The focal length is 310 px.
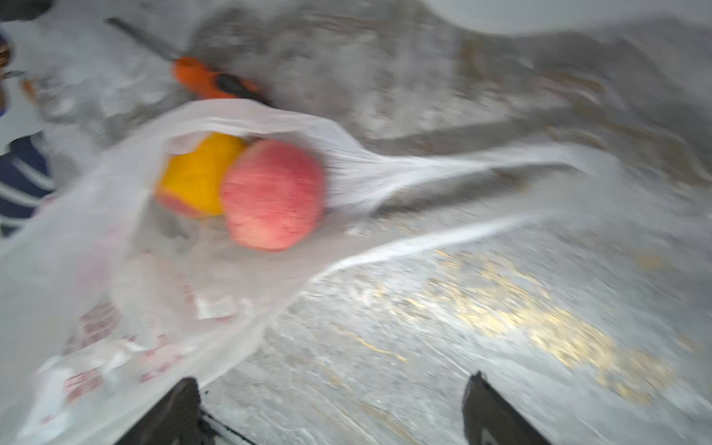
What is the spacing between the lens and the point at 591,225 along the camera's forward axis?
0.548 feet

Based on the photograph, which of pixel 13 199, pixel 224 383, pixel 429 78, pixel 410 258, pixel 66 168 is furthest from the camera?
pixel 13 199

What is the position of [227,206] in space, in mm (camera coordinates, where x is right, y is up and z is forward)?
(-82, 10, 194)

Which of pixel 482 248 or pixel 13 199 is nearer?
pixel 482 248

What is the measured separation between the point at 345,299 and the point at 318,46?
0.172 m

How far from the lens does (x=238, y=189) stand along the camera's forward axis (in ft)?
0.619

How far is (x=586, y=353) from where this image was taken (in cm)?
18.0

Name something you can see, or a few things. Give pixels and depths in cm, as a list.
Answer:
- yellow fruit (199, 174): 20.7 cm

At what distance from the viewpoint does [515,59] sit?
0.168 metres

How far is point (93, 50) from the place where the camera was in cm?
34.2

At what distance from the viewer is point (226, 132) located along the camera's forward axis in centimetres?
20.2

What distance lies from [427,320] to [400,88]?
5.57 inches

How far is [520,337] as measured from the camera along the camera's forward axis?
0.193 metres

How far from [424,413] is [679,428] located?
5.15 inches

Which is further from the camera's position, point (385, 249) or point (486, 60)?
point (385, 249)

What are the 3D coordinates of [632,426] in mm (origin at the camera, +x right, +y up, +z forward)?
(143, -99, 177)

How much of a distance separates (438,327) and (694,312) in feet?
0.389

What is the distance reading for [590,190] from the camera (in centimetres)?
16.5
